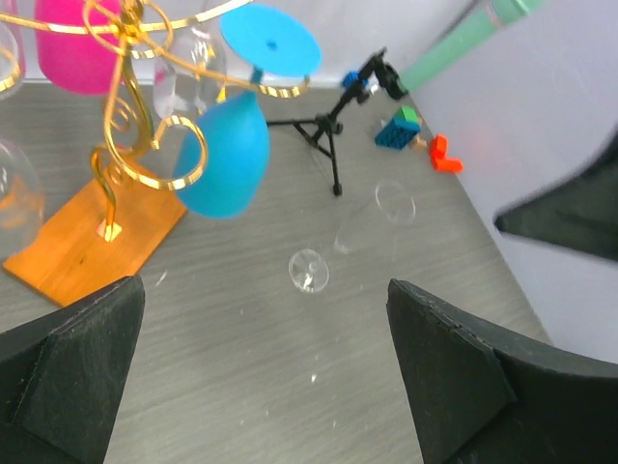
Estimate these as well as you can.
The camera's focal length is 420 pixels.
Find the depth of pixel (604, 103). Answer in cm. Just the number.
72.7
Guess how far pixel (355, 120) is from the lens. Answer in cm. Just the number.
86.6
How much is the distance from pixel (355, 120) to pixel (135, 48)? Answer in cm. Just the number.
63.1
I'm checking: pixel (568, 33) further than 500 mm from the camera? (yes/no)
yes
